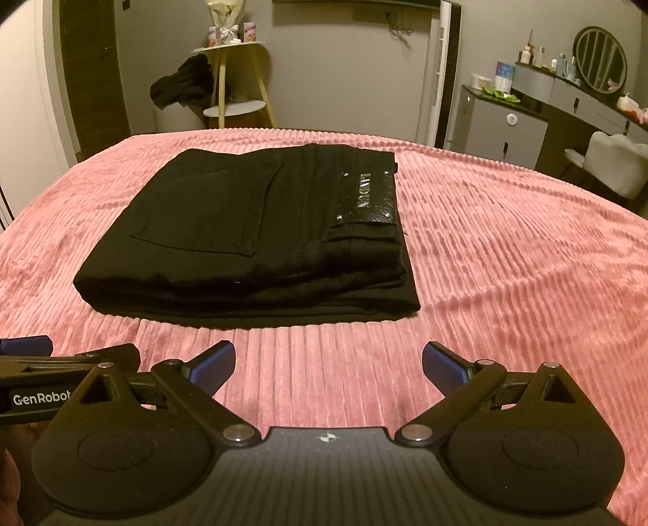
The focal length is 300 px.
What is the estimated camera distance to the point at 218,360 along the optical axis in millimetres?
106

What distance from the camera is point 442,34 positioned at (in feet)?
3.45

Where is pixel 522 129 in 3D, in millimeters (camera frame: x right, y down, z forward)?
(919, -680, 1096)

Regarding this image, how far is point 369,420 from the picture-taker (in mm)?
190

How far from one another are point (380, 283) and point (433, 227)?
13.6cm

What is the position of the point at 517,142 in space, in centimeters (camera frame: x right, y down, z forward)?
(91.2, -62.8, 114.7)

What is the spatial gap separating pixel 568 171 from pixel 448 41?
36.09 inches

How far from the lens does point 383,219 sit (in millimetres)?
251

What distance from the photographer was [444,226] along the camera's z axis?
0.34 metres

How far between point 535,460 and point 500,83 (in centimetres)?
181.0

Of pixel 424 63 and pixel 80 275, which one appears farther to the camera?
pixel 424 63

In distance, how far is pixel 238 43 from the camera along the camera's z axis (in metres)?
1.22

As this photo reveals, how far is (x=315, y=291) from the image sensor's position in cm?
23.8

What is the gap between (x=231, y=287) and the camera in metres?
0.23

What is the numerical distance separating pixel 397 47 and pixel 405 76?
19.0cm

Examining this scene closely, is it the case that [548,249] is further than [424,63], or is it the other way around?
[424,63]

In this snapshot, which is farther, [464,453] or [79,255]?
[79,255]

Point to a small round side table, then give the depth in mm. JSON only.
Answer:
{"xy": [233, 53], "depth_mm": 1385}
